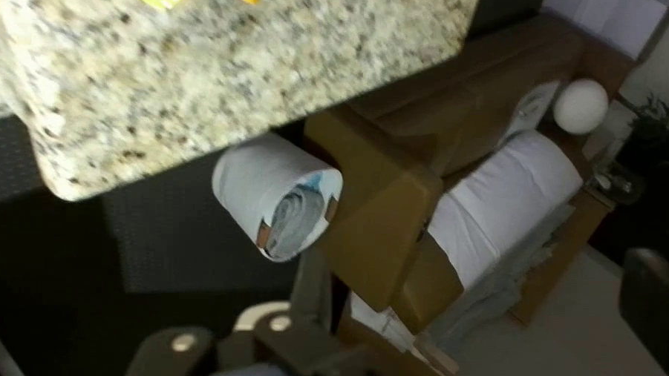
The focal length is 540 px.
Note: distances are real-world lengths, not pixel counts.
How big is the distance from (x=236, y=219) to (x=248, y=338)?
2023mm

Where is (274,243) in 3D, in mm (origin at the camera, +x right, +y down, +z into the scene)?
(-242, 229, 2235)

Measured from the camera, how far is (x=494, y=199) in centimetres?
234.7

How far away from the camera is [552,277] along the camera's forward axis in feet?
11.294

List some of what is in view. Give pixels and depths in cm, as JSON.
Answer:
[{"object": "granite countertop", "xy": [234, 75], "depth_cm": 44.2}]

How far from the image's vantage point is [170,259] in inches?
83.67

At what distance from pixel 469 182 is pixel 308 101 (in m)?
1.939

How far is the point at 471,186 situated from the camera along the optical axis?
234.7 cm

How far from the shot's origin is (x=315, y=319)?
12.2cm

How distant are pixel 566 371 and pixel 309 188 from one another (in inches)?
94.22

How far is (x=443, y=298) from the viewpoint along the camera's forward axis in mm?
2204

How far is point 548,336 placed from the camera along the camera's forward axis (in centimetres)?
356.0

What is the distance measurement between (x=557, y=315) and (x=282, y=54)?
3667mm

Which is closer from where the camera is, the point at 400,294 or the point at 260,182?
the point at 260,182

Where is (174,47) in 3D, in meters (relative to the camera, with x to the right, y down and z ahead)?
(-0.109, -0.095, 0.388)

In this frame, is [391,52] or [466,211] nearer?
[391,52]

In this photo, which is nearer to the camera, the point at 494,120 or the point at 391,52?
the point at 391,52

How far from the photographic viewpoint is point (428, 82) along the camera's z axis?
2.184 m
